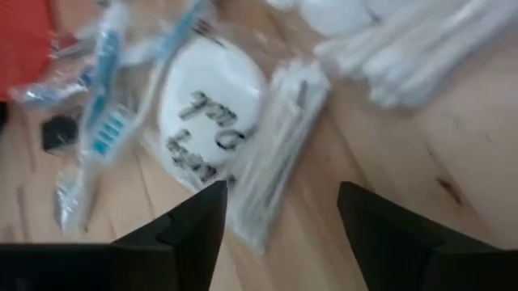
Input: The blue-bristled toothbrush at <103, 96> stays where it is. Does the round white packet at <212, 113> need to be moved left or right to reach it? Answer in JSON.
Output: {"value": "left"}
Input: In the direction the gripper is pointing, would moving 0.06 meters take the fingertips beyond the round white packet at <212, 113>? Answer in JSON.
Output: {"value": true}
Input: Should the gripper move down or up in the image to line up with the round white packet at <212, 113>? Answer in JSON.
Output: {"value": "up"}
